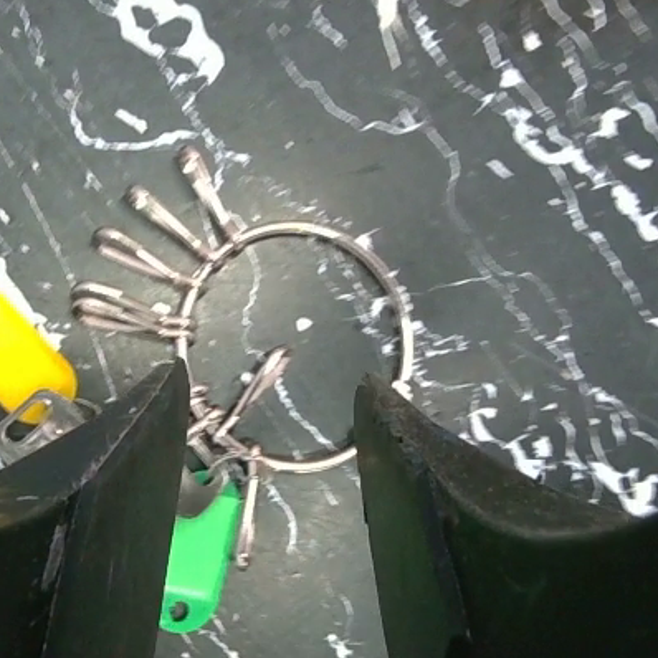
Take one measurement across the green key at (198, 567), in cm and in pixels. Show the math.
Actual span ≈ 3.8 cm
Opposite edges: (186, 632), (210, 503)
Span in the image = √((210 − 186)² + (632 − 503)²) = 131 px
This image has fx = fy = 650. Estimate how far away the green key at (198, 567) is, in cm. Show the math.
Depth = focal length × actual span ÷ span in the image = 650 × 3.8 ÷ 131 = 18.9 cm
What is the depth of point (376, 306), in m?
0.230
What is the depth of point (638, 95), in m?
0.276
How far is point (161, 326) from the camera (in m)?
0.206
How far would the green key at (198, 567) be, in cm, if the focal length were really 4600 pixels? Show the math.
Depth = focal length × actual span ÷ span in the image = 4600 × 3.8 ÷ 131 = 133.4 cm
